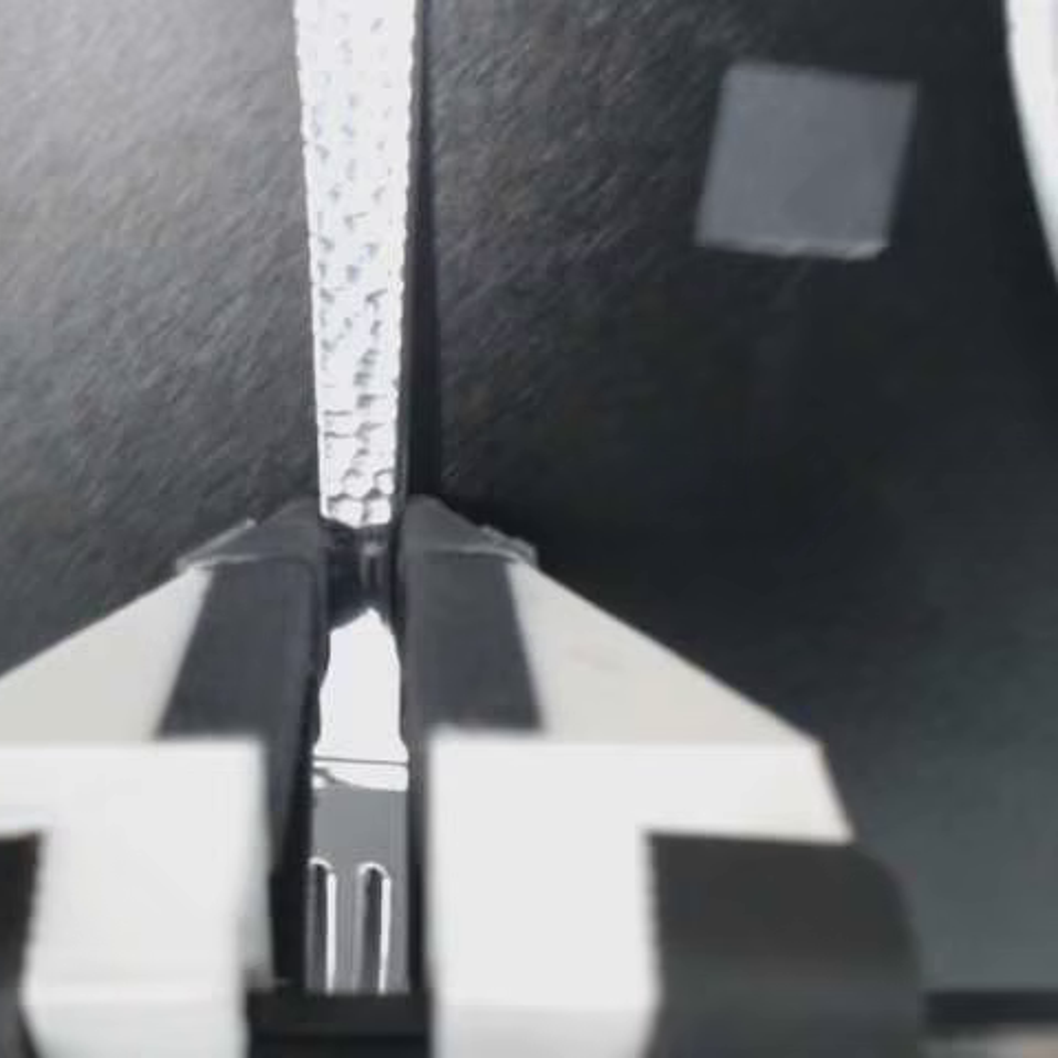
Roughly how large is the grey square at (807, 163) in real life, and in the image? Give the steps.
Actual size ~ 1.7 cm
Opposite edges: (710, 150), (900, 177)
Size in the image = sqrt((900 - 710)**2 + (177 - 150)**2) = 192 px
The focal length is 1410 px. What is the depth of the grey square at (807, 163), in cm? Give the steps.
Depth = focal length * actual size / size in the image = 1410 * 1.7 / 192 = 12.5 cm
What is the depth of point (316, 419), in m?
0.141
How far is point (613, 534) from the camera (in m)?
0.143
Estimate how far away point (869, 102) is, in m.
0.126
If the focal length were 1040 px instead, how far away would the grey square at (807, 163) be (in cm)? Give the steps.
Depth = focal length * actual size / size in the image = 1040 * 1.7 / 192 = 9.2 cm
